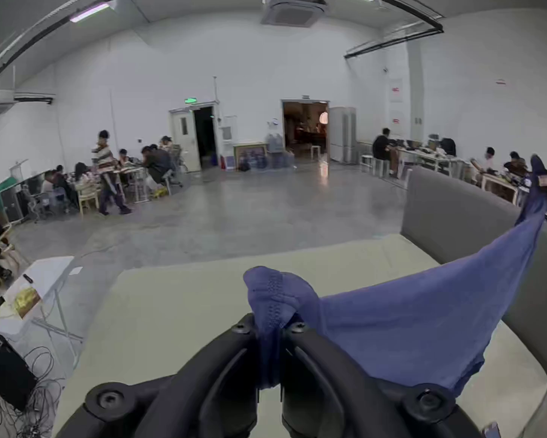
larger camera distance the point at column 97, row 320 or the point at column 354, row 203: point at column 354, row 203
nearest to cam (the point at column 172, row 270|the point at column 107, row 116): point at column 172, row 270
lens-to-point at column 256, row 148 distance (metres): 6.04
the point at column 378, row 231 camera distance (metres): 2.50
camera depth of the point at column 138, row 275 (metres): 1.12
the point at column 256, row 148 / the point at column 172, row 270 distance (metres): 5.41
